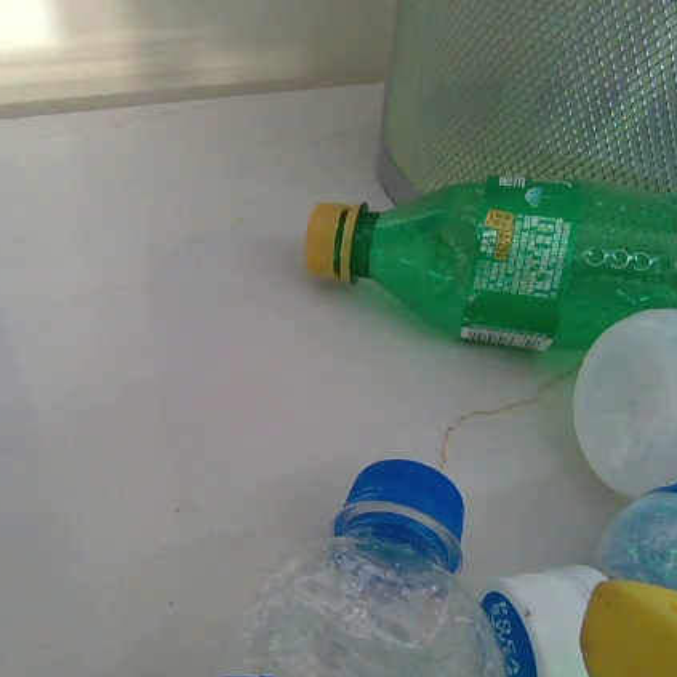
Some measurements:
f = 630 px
> To avoid crossing, the arm entering from the image's left edge should take which object, the yellow cap located at (x=327, y=242) or the white-capped bottle located at (x=536, y=640)?
the yellow cap
> A point further along the ray from the white-capped bottle located at (x=536, y=640) past the yellow cap located at (x=327, y=242) lies on which side of the yellow cap located at (x=327, y=242), right or left?
left
> Would a camera move just long enough to touch the white-capped bottle located at (x=536, y=640) be too short to touch the yellow cap located at (x=327, y=242)?
yes
